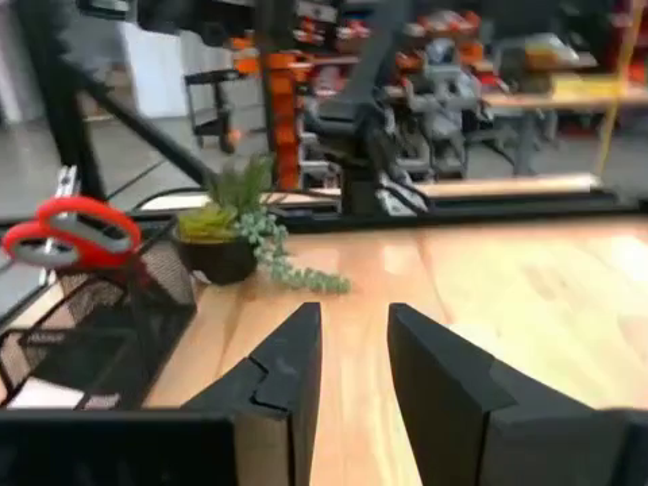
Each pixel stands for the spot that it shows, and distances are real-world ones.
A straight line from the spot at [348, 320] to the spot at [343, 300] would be 0.034 m long.
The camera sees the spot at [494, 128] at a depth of 3.852 m.
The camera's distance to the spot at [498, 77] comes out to 2.328 m.
